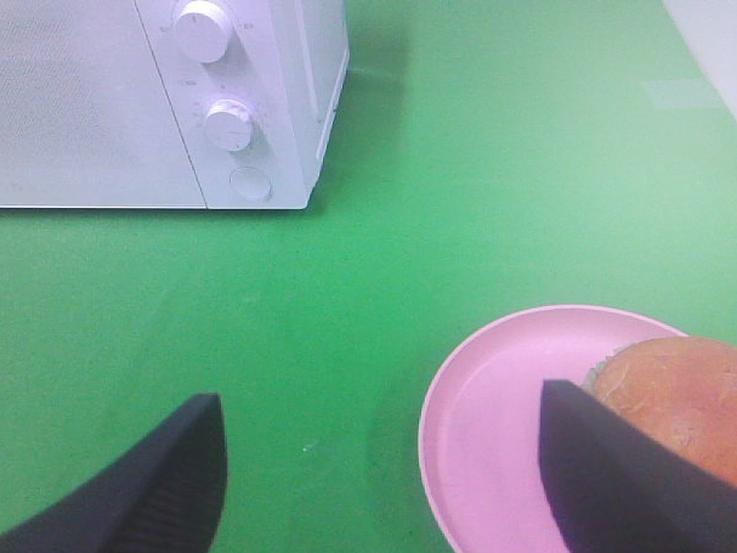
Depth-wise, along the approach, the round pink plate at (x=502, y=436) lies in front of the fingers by 22.2 centimeters.
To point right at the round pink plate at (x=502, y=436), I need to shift 8.6 centimeters right and 16.6 centimeters down.
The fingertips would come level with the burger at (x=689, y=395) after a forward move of 13.9 centimeters.
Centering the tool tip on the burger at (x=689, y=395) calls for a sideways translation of 14.8 centimeters right.
